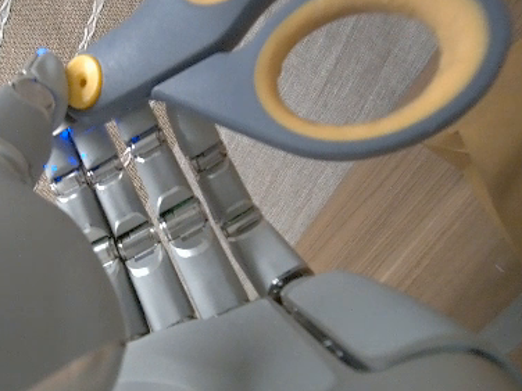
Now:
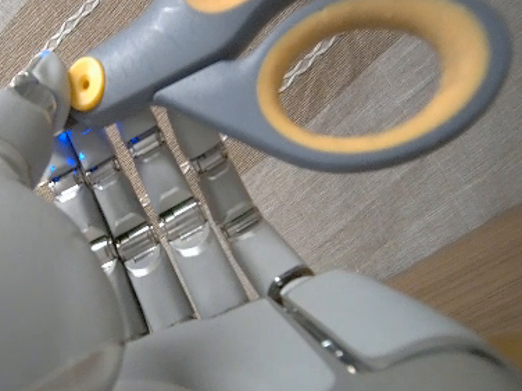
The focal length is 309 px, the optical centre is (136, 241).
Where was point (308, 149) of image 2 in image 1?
moved
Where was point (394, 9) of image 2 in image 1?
moved
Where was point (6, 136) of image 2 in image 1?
moved
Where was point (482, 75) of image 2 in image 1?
moved
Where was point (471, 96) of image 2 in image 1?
moved
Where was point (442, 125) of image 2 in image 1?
moved
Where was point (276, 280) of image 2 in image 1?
on the gripper
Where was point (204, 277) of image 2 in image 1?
moved
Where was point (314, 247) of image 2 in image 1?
[315, 96]
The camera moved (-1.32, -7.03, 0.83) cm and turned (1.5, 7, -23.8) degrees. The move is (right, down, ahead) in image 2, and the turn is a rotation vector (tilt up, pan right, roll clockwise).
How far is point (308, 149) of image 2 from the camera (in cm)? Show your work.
Same point in image 1: it moved, so can't triangulate
Depth by eye ≈ 7.7 cm
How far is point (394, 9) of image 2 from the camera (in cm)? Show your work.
Same point in image 1: it moved, so can't triangulate
Depth by eye ≈ 7.1 cm
